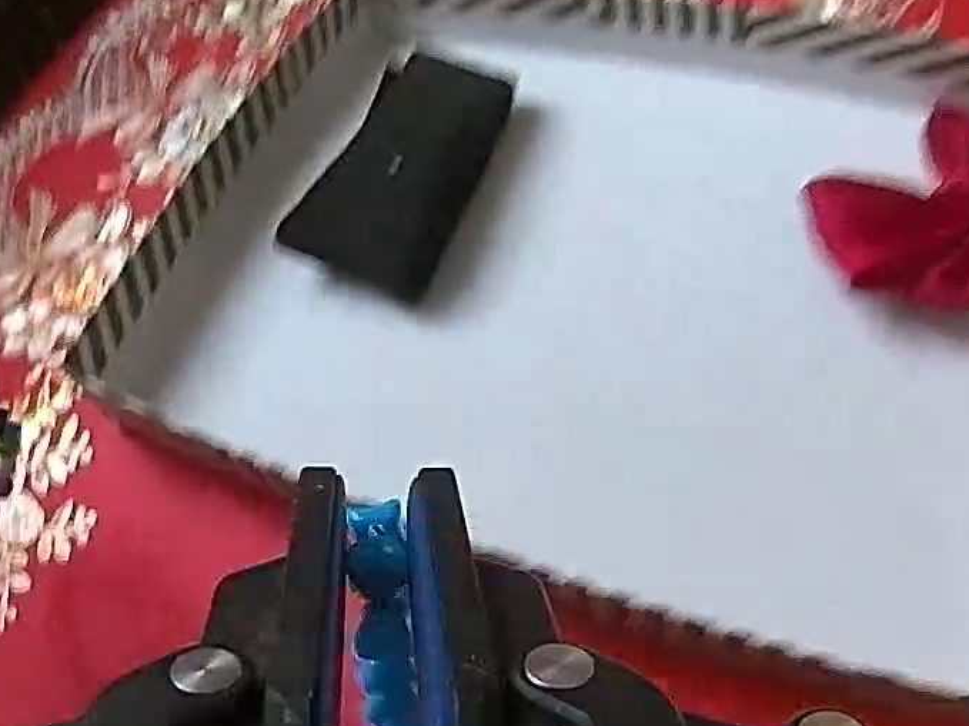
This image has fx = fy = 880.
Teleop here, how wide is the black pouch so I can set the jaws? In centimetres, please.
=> ~5.1 centimeters.
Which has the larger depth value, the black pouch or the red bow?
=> The black pouch.
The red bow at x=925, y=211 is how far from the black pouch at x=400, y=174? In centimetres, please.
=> ~18.6 centimeters.
